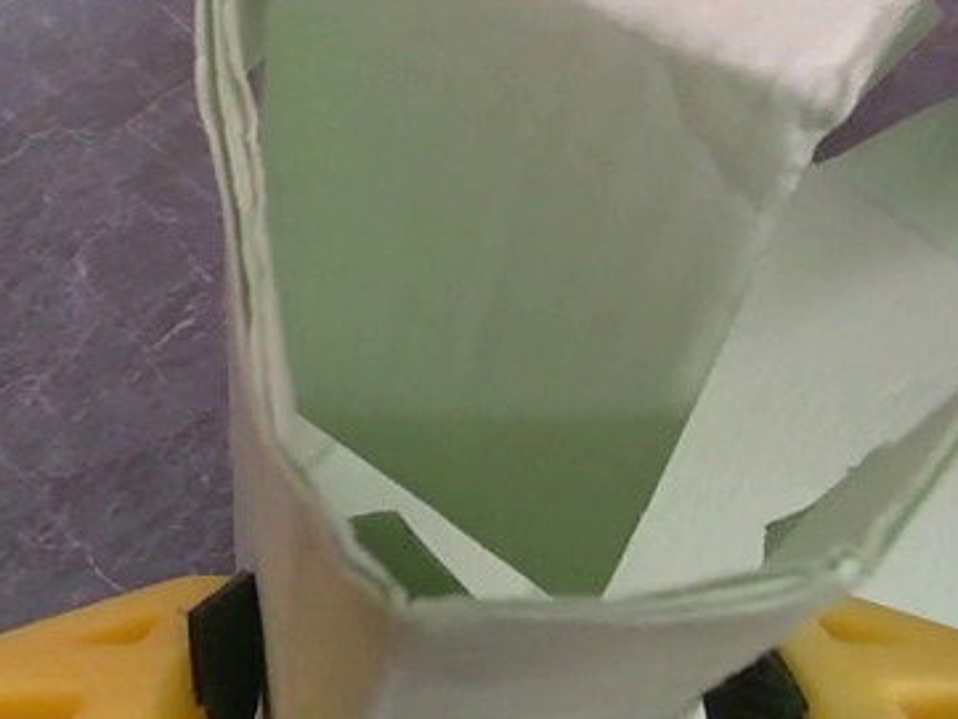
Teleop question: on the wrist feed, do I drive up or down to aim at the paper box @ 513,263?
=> Up, in its own frame.
